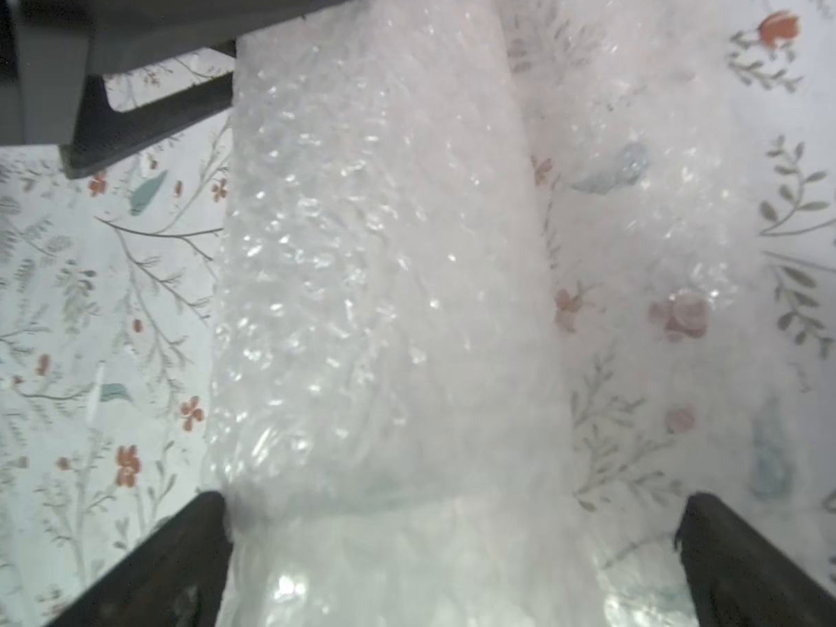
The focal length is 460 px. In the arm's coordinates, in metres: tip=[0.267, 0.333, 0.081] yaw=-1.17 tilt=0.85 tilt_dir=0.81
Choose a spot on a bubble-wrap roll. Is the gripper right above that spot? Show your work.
Bubble-wrap roll: pixel (374, 283)
Spot straight below the gripper: (542, 482)
Offset right in the picture ≈ -0.014 m
Offset up in the picture ≈ 0.045 m
Picture right, in the arm's axes = (cos(yaw), sin(yaw)) = (cos(-1.17), sin(-1.17)) = (0.390, -0.921)
Picture up, in the arm's axes = (-sin(yaw), cos(yaw)) = (0.921, 0.390)
Move = offset right × picture right + offset up × picture up = -0.014 × (0.390, -0.921) + 0.045 × (0.921, 0.390) = (0.036, 0.030) m
Goal = tip + move = (0.267, 0.333) + (0.036, 0.030) = (0.303, 0.363) m
Length of the move = √(0.036² + 0.030²) = 0.047 m
Lined up (within 0.02 m)? 0.047 ≥ 0.02, so no
